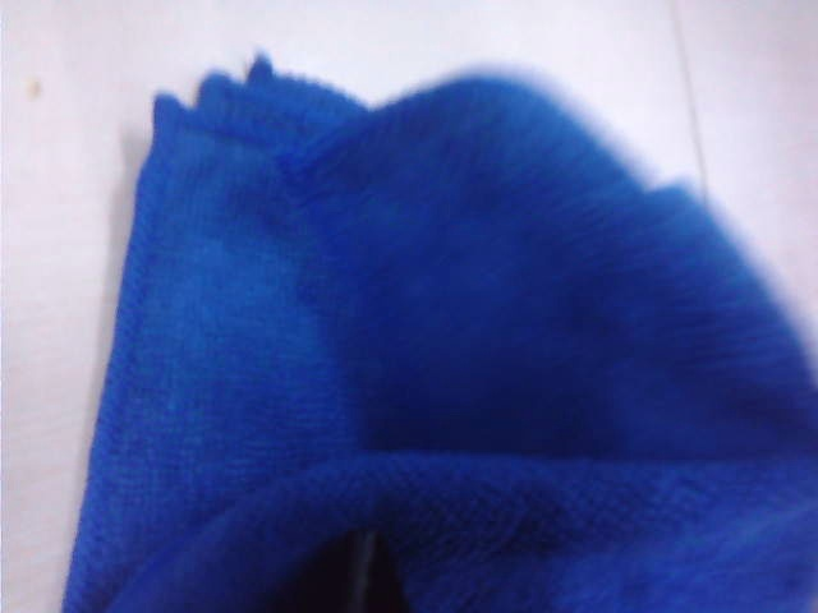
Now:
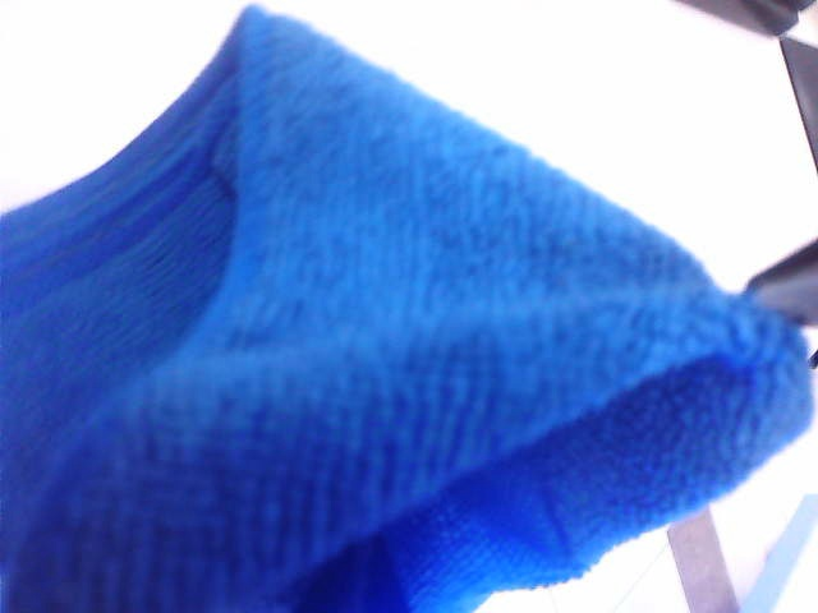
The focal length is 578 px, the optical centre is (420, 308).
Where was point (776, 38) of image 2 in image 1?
out of view
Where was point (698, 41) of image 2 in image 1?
out of view
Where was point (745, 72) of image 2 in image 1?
out of view
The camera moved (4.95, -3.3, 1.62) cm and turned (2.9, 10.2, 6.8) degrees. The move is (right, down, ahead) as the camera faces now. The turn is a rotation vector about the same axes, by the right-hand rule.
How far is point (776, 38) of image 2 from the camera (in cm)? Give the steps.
Same point in image 1: out of view, so can't triangulate
Depth by eye ≈ 65.4 cm
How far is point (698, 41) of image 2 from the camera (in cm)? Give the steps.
Same point in image 1: out of view, so can't triangulate
Depth by eye ≈ 47.8 cm
